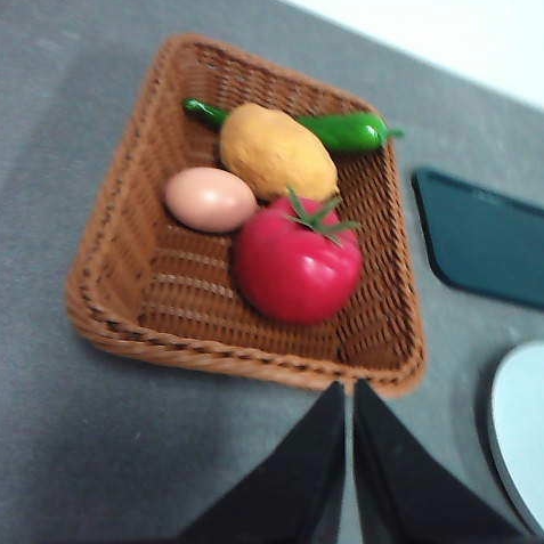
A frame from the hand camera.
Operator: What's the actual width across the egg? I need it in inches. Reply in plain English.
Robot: It's about 1.7 in across.
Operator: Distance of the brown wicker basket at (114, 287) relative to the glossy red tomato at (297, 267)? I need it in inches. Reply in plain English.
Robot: It's about 3.8 in.
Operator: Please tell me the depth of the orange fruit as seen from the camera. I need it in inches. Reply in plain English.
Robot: That's 14.5 in.
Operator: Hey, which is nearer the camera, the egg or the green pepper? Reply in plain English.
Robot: The egg sits closer.
